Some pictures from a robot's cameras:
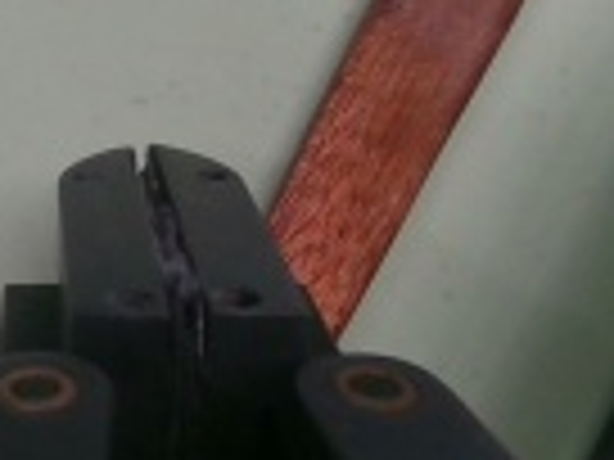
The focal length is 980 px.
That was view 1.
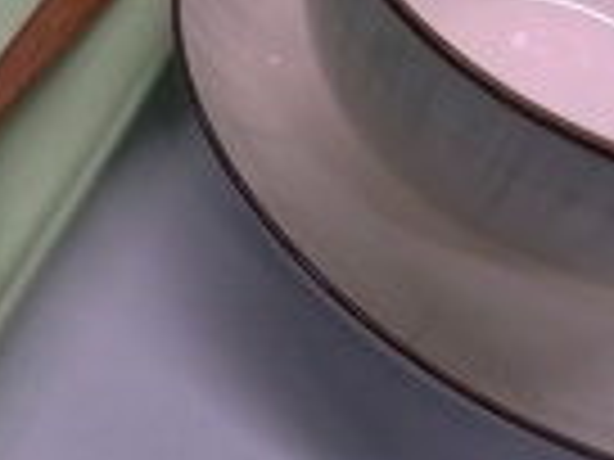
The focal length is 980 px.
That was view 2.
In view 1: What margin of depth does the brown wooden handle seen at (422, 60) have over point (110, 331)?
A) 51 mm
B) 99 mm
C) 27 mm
A
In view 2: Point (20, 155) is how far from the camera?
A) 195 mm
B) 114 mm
A
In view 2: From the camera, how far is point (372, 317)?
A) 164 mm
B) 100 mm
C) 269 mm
A
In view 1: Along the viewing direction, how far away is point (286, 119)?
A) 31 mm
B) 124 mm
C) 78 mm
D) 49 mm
B
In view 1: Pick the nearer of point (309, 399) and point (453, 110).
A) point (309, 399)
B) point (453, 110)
A
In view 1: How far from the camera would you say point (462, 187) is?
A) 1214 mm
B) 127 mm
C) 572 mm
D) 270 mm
B
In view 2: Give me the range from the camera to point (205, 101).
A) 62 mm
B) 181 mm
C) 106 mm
B
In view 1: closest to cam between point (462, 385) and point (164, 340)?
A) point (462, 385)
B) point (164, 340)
B
